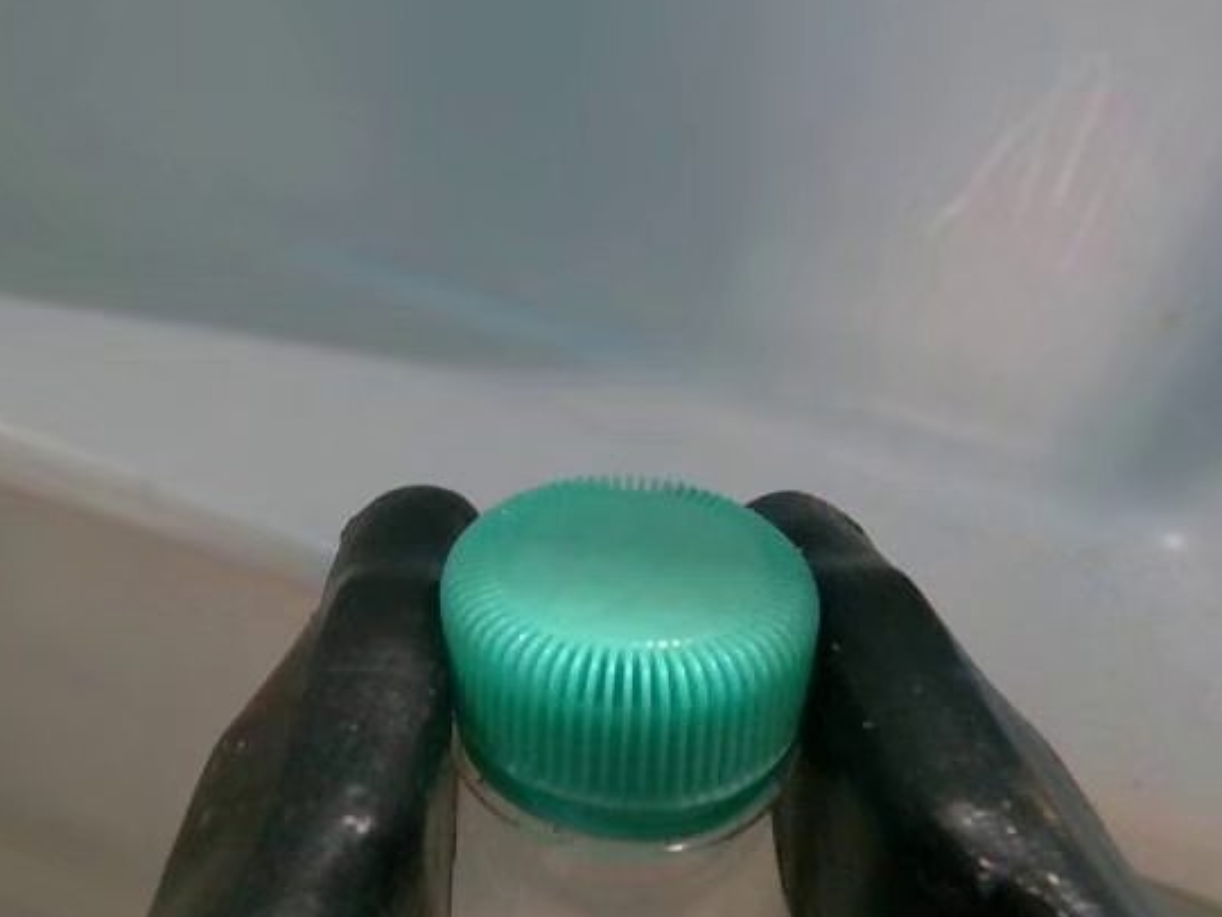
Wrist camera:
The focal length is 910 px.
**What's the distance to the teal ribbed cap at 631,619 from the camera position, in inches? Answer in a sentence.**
In this image, the depth of the teal ribbed cap at 631,619 is roughly 2.7 in.

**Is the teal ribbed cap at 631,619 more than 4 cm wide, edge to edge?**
no

